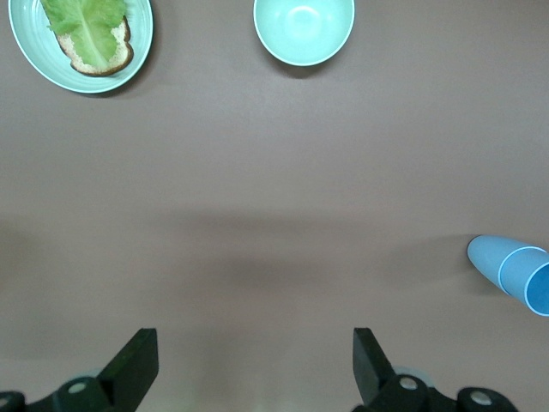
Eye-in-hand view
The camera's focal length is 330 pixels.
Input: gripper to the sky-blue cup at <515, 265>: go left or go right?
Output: Right
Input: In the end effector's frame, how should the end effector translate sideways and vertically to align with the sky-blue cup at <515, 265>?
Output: 0.335 metres right and 0.039 metres down
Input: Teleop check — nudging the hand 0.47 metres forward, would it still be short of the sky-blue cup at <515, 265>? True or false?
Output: False
